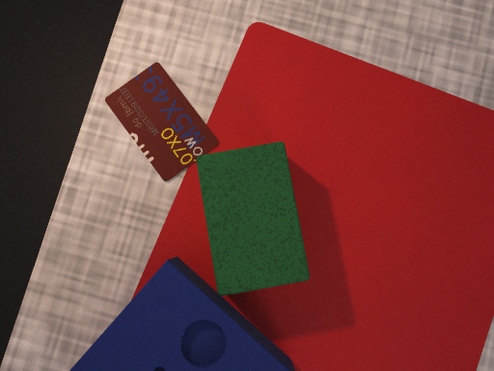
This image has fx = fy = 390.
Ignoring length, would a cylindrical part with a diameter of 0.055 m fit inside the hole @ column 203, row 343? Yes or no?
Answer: no
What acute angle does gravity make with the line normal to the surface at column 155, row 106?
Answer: 0°
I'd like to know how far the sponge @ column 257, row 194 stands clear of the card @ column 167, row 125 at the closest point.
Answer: 0.005 m
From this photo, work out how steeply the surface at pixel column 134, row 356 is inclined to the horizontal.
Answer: 0°
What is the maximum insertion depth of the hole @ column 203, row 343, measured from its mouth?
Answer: 0.005 m
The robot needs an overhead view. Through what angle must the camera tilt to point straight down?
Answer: 7°
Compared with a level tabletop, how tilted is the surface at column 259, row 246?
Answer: 0°
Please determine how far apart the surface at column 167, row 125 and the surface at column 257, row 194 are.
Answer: 0.097 m
